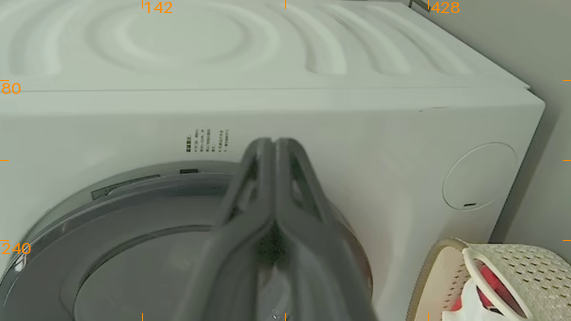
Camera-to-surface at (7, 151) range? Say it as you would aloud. thirty-nine centimetres
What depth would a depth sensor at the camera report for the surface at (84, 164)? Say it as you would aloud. forty-two centimetres
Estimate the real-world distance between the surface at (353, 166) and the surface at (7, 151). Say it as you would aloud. thirty-two centimetres
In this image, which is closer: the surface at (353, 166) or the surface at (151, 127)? the surface at (151, 127)
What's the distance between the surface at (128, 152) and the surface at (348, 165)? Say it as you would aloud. twenty-two centimetres
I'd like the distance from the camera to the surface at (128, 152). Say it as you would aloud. forty-two centimetres
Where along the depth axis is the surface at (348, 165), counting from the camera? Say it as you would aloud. forty-eight centimetres
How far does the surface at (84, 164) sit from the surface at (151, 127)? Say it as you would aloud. seven centimetres
